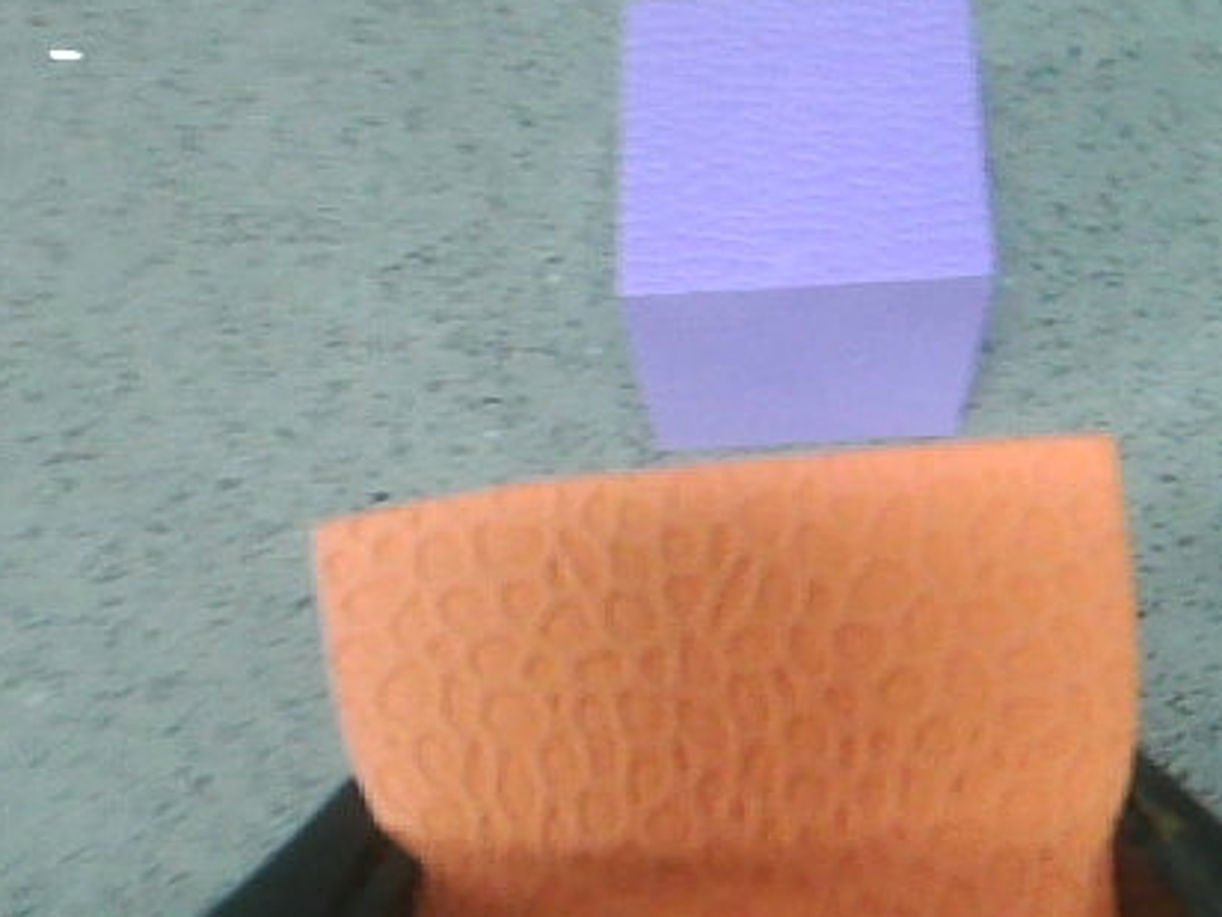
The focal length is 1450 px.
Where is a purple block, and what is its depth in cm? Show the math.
Location: (808, 238)
Endpoints: (620, 227), (987, 204)
Size in the image = √((987 − 620)² + (227 − 204)²) = 368 px
Physical size ≈ 6.0 cm
Depth = focal length × physical size / size in the image = 1450 × 6.0 / 368 = 23.6 cm
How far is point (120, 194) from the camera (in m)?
0.32
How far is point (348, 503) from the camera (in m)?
0.29
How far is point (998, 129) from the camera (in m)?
0.31
